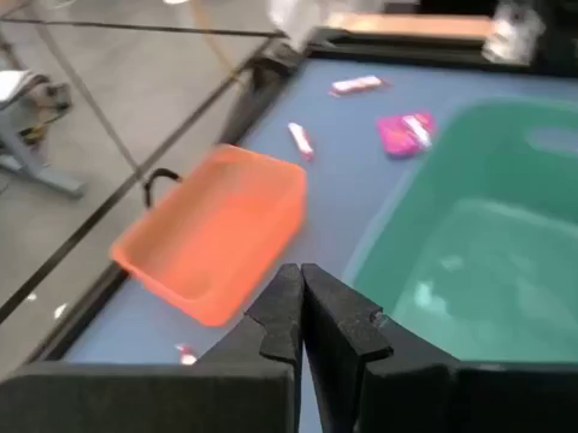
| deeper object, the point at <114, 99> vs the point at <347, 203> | the point at <114, 99> |
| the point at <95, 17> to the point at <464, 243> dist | 4222 mm |
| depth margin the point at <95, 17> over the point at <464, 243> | 3177 mm |
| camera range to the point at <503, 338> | 331 mm |
